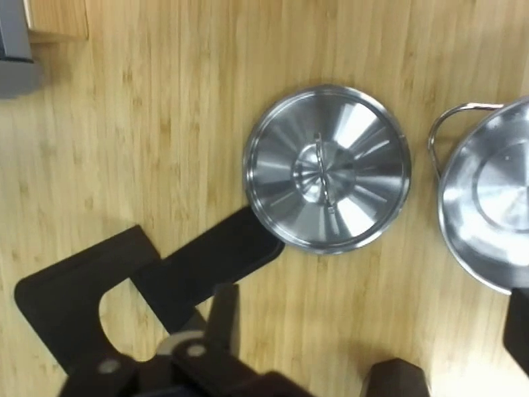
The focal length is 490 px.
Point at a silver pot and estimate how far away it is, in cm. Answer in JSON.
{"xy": [525, 267], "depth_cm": 31.9}
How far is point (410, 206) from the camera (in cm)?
35.4
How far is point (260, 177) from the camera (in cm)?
37.1
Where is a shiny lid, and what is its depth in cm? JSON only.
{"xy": [349, 201], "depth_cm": 36.0}
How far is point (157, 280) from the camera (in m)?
0.421
